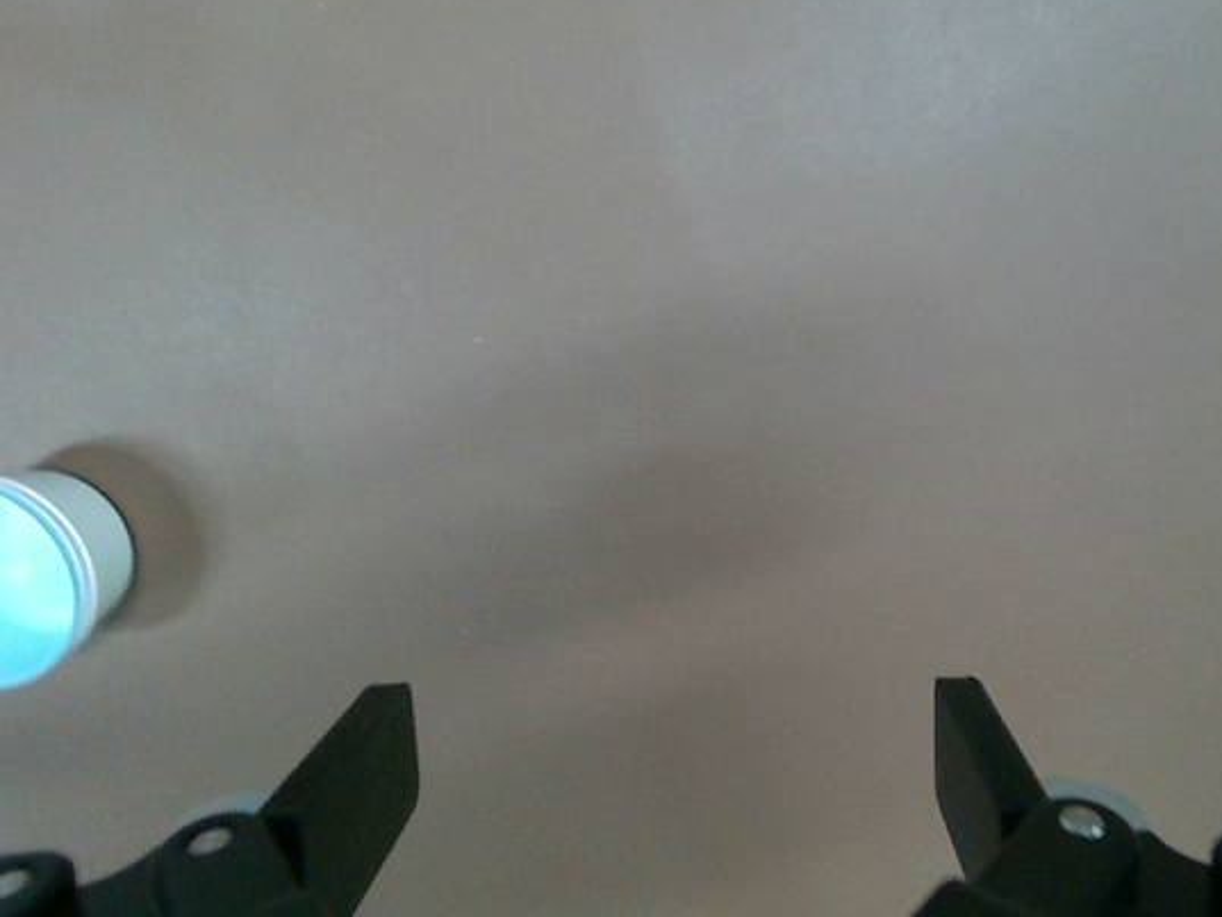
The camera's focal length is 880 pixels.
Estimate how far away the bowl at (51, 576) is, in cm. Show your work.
Real size ≈ 10.2 cm
Opposite edges: (68, 474), (68, 656)
Size in pixels = 656 - 474 = 182 px
Distance from the camera = focal length × real size / size in pixels = 880 × 10.2 / 182 = 49.3 cm
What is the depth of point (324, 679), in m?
0.540
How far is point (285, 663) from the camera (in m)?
0.540
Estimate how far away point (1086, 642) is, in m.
0.497
